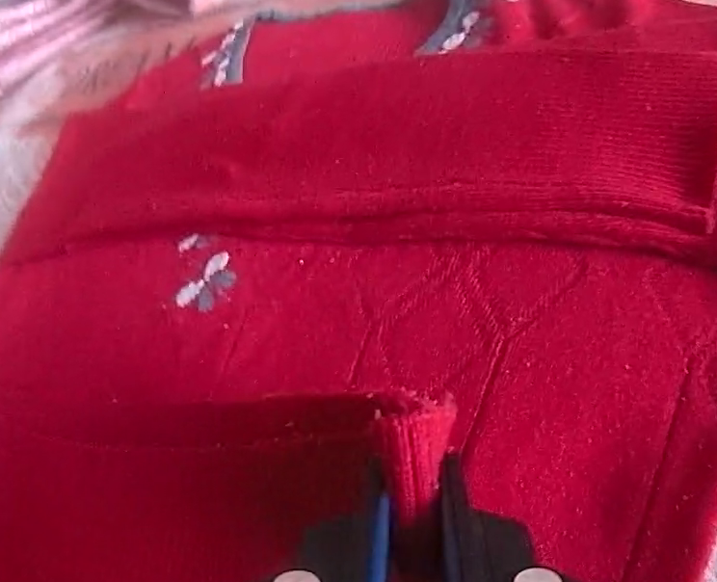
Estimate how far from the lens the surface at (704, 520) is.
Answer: About 5.3 in
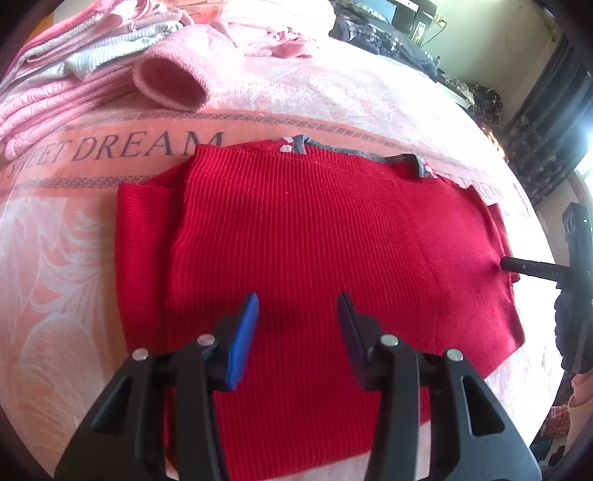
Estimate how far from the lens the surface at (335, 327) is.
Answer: About 5.6 in
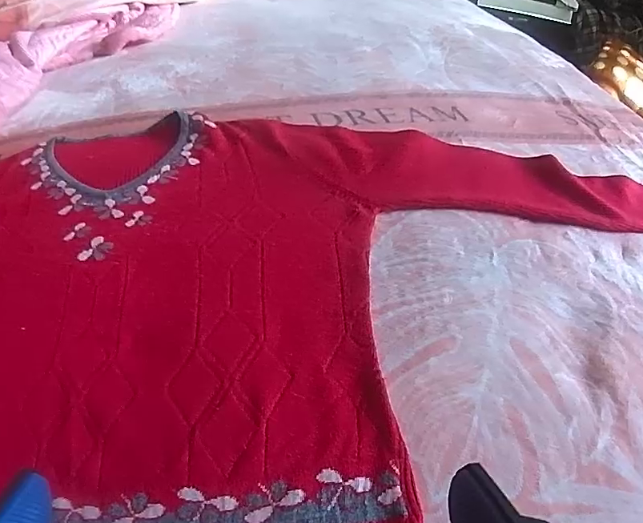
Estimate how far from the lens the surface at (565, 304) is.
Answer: About 15.0 in
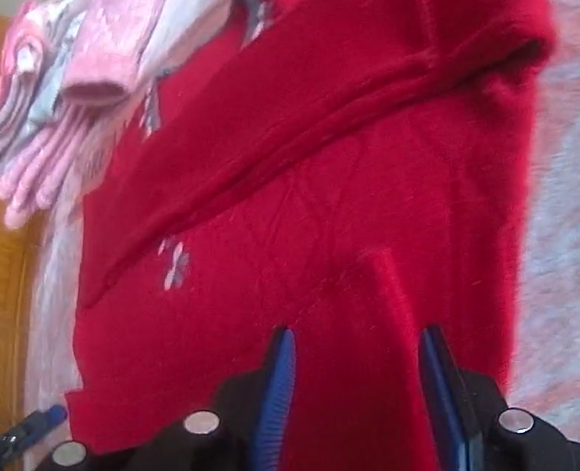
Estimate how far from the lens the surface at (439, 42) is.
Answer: About 6.4 in
